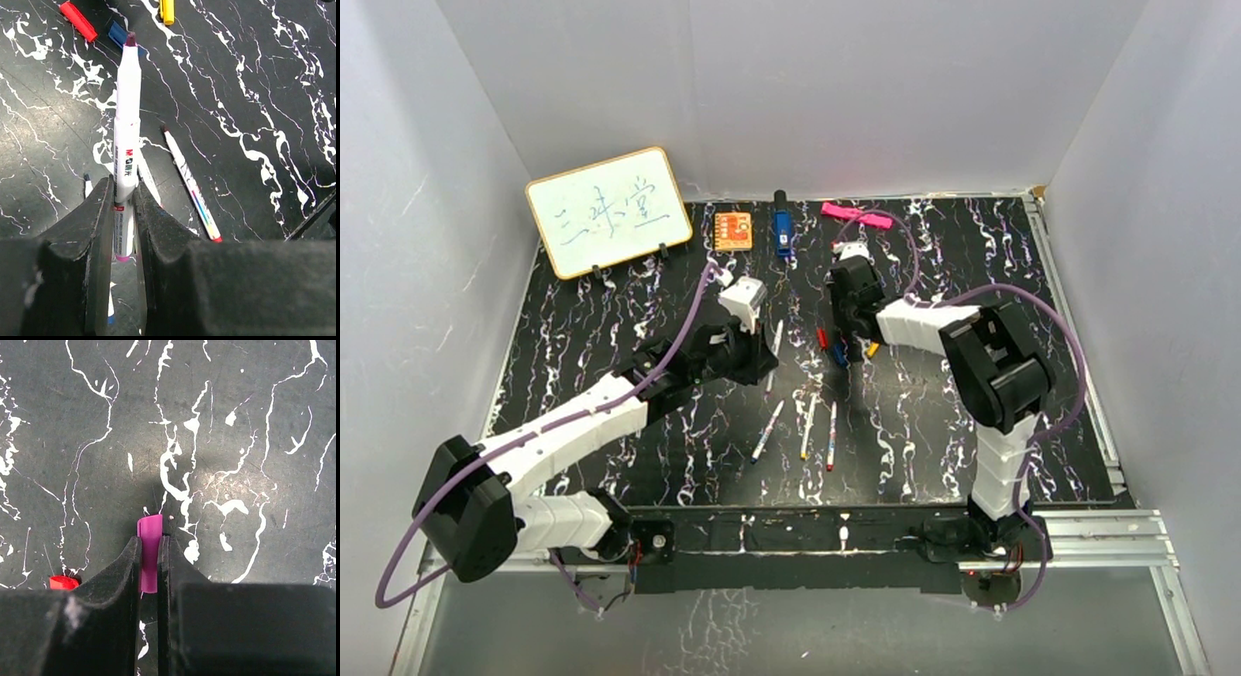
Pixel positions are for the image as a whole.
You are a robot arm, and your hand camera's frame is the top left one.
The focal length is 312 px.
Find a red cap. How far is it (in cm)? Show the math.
Location: (77, 20)
Endpoints: (63, 3), (95, 38)
Apparent size = sqrt((95 - 63)^2 + (38 - 3)^2) = 47 px
Real size ≈ 4.2 cm
Distance = focal length * real size / apparent size = 312 * 4.2 / 47 = 27.9 cm
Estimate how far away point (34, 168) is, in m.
0.27
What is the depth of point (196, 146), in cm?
33.0
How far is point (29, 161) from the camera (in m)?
0.27
